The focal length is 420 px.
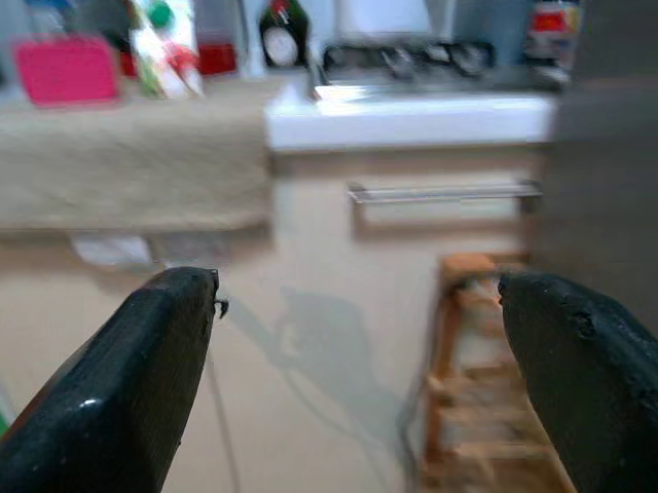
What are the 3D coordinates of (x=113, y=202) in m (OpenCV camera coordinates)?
(-0.206, -0.036, 0.401)

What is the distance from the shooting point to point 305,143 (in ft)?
1.304

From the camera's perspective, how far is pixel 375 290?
0.496m

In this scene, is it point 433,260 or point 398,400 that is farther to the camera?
point 398,400

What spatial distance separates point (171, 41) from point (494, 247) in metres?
0.430

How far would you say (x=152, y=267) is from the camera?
1.511 ft

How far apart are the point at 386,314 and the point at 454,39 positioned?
1.784ft

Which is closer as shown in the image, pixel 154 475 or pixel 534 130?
pixel 154 475

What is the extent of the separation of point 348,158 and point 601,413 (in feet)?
1.219

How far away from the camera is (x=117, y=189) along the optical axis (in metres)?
0.397

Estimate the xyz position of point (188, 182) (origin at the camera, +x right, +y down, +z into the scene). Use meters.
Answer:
(-0.133, -0.056, 0.399)

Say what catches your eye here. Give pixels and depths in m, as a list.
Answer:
- cabinet drawer handle (443, 191): 0.435 m

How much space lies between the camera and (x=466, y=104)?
412 millimetres

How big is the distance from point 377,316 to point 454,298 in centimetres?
9.8

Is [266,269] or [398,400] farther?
[398,400]

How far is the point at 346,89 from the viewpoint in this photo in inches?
17.08

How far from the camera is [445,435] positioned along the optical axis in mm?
584

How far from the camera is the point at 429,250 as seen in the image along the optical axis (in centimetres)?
47.3
